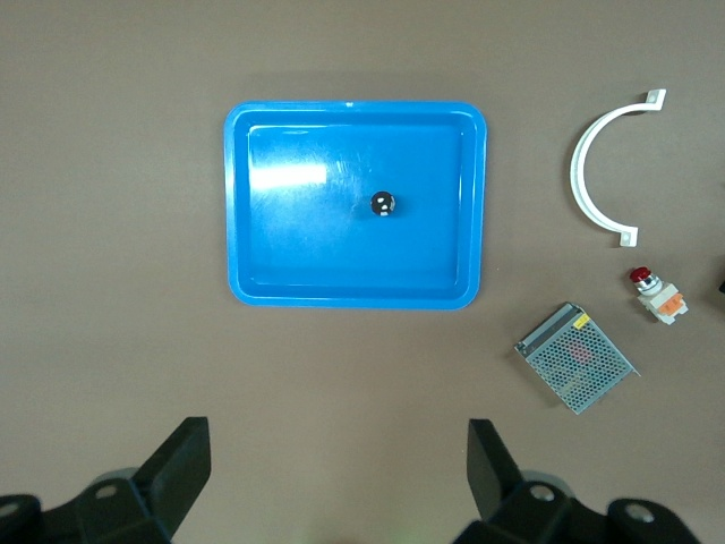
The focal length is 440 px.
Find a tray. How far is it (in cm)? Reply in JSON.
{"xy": [295, 244], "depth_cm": 60.5}
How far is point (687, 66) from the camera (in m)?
0.56
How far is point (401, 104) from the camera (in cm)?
55.0
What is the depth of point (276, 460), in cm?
65.6
